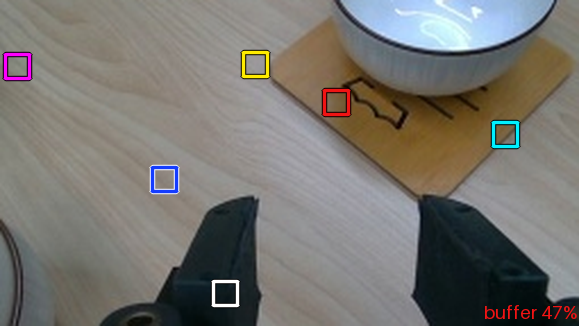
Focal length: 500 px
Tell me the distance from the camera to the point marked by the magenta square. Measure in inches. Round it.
It's 13in away.

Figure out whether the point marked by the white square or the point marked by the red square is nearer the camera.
I'd say the point marked by the white square.

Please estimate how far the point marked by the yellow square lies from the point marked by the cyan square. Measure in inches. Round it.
Somewhere around 6in.

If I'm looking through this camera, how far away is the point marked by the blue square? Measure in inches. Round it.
Looks like 11in.

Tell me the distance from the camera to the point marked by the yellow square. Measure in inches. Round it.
Roughly 13in.

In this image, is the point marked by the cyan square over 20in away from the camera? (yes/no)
No

